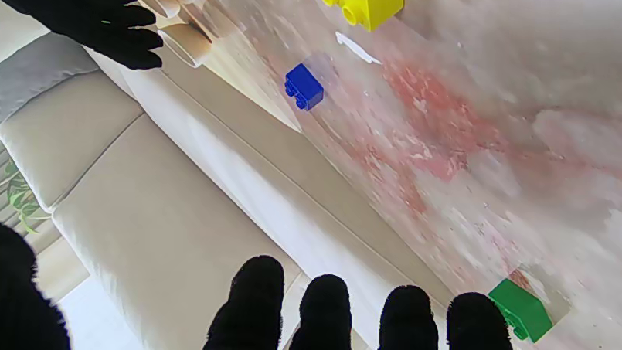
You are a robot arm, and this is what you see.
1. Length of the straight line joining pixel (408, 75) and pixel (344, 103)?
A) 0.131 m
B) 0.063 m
A
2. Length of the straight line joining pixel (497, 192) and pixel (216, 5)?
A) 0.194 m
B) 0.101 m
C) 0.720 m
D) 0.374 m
D
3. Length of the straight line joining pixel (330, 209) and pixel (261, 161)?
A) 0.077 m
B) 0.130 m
B
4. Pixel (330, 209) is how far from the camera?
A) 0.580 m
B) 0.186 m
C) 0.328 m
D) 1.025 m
A
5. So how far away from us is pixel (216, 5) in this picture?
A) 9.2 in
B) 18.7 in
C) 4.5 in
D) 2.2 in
B
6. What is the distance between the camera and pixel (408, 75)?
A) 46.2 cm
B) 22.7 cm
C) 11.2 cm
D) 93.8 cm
B
